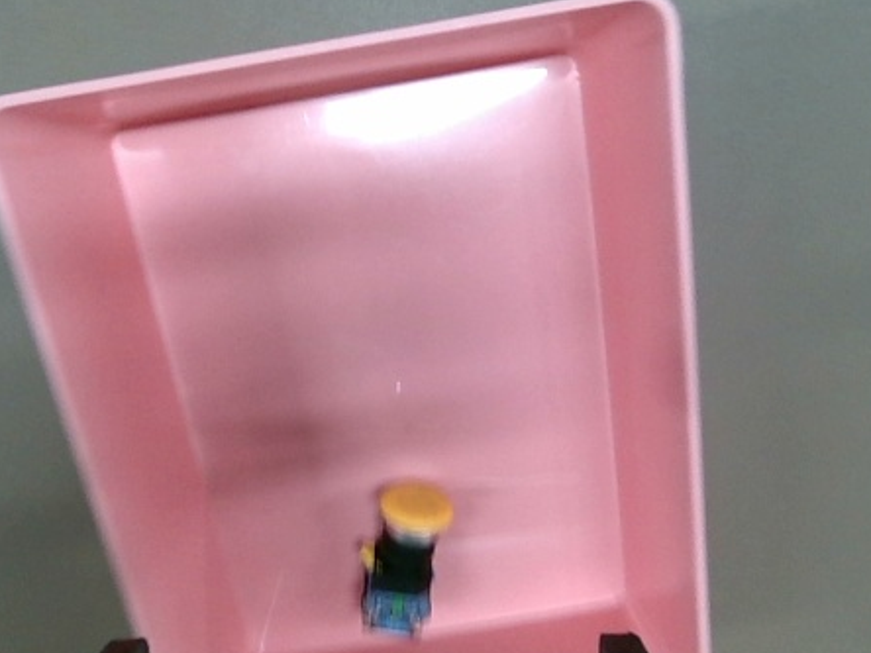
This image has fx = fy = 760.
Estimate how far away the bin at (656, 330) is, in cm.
29.7
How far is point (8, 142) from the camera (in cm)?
26.7
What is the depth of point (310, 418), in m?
0.399
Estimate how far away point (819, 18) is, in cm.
34.8
